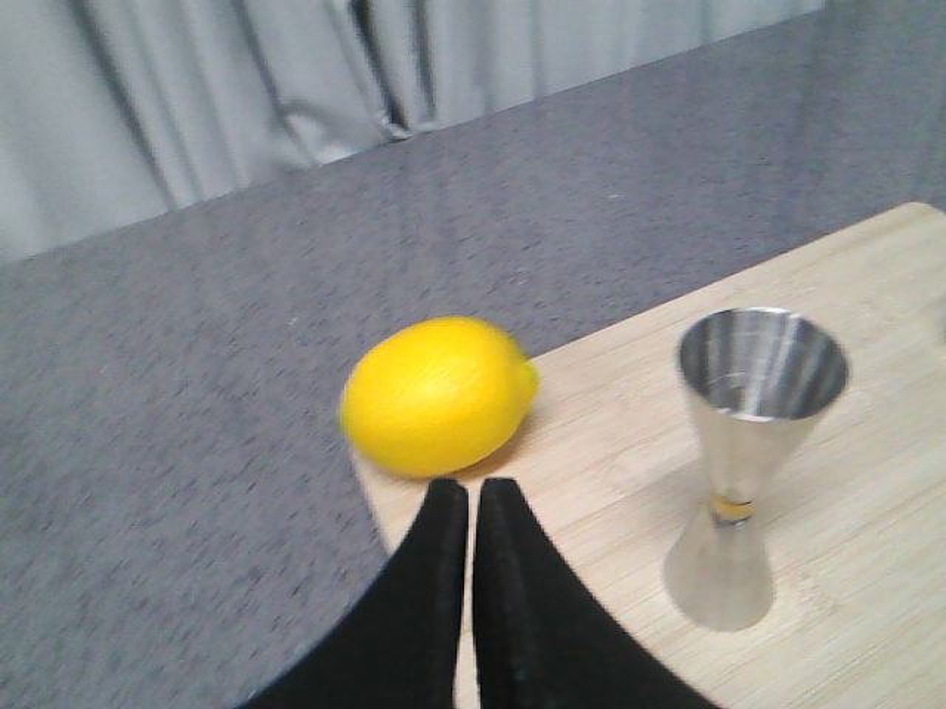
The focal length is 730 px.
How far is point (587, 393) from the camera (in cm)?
36.7
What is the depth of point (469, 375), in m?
0.299
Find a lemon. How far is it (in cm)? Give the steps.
Pixel: (438, 395)
Opposite edges: (358, 449), (516, 344)
Size in pixels = √((516 − 358)² + (449 − 344)²) = 190 px
Physical size ≈ 8.2 cm
Distance = focal length × physical size / size in pixels = 730 × 8.2 / 190 = 31.5 cm
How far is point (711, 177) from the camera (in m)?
0.547
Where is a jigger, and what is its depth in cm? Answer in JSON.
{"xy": [763, 372], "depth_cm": 22.8}
